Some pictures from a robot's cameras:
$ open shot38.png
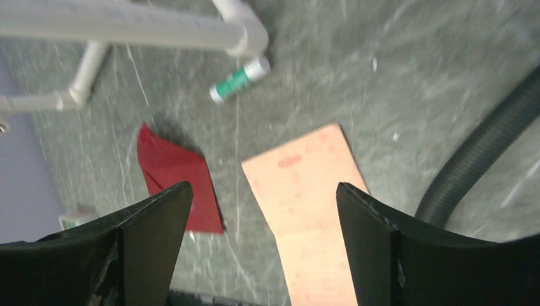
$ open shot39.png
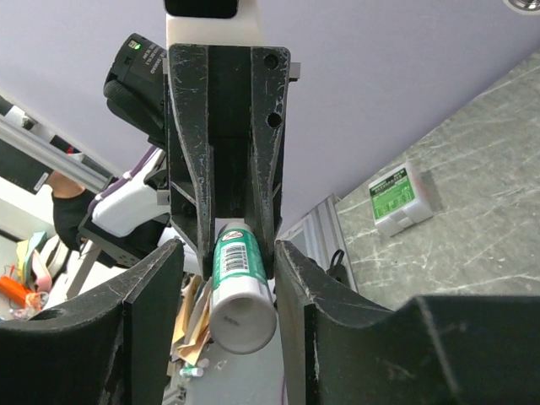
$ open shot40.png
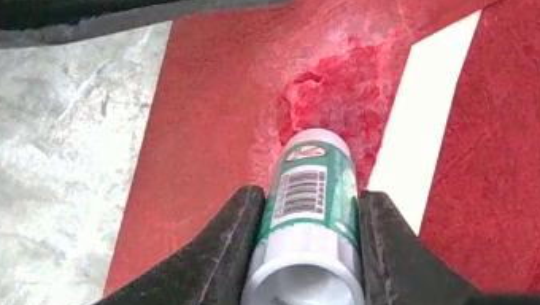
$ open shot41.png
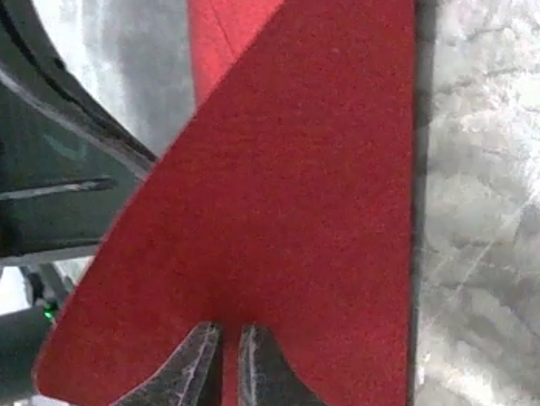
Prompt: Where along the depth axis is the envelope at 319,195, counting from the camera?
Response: 13.7 cm

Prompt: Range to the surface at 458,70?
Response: 13.1 cm

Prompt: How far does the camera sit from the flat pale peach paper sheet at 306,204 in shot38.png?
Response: 32.1 cm

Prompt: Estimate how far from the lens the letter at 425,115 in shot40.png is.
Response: 17.4 cm

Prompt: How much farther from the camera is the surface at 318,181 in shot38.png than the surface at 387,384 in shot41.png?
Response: 14.9 cm

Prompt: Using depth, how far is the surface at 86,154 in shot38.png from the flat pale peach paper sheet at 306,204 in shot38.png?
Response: 51.4 cm

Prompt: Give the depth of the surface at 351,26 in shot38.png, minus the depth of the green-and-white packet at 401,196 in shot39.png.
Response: -37.8 cm

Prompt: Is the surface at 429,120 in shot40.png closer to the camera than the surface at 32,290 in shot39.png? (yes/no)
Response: yes

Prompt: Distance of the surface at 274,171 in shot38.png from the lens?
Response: 33.3 cm

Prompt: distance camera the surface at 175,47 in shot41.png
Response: 24.2 cm

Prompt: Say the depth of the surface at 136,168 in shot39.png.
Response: 42.1 cm

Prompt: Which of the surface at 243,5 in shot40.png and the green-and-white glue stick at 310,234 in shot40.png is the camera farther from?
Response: the surface at 243,5 in shot40.png

